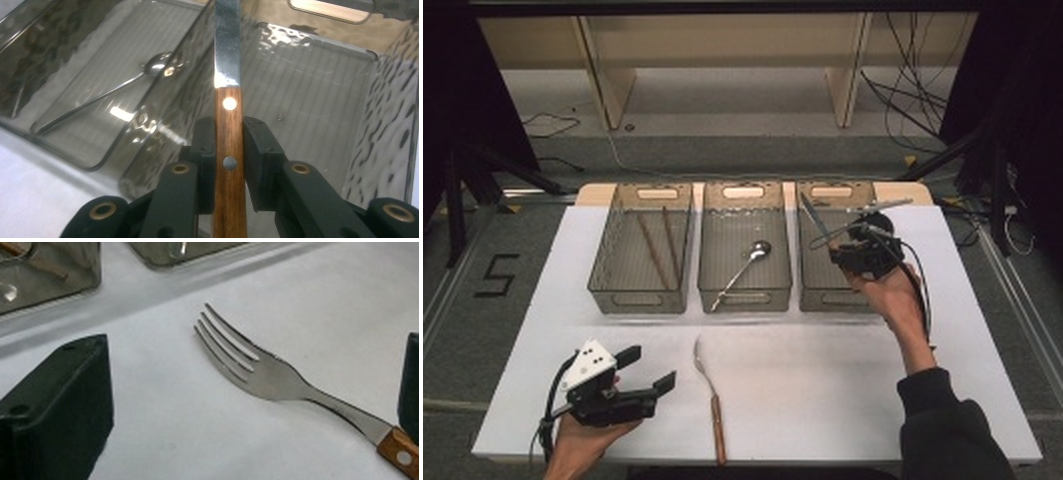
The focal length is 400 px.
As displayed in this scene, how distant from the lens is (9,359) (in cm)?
18.0

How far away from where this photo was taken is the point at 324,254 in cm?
28.2

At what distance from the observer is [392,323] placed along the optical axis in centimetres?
24.0

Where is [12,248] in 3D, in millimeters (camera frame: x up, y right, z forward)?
(62, -108, 218)

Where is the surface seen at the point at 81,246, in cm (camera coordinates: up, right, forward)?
(5.6, -6.2, 19.2)

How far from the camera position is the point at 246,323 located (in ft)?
0.721

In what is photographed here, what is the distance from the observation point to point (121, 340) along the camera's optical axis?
19.8 cm

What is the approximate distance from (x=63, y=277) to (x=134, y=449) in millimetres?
95

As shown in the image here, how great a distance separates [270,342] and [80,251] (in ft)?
0.351

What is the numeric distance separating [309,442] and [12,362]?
135 mm

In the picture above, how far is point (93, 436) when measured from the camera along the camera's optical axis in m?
0.084

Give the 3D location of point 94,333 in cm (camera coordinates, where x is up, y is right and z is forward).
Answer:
(1.4, -5.6, 19.8)

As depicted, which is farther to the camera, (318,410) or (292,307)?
(292,307)

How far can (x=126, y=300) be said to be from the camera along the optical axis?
21.7 centimetres

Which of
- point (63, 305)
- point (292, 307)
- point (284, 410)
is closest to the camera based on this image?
point (284, 410)

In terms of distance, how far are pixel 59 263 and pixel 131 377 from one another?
66 millimetres

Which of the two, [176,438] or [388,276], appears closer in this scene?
[176,438]

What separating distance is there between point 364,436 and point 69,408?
0.148 meters

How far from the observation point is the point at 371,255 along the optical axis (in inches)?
11.50

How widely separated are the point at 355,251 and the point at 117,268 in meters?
0.177

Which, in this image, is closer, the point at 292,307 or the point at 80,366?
the point at 80,366

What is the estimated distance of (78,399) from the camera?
76 mm

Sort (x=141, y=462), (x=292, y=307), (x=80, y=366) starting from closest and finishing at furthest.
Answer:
1. (x=80, y=366)
2. (x=141, y=462)
3. (x=292, y=307)
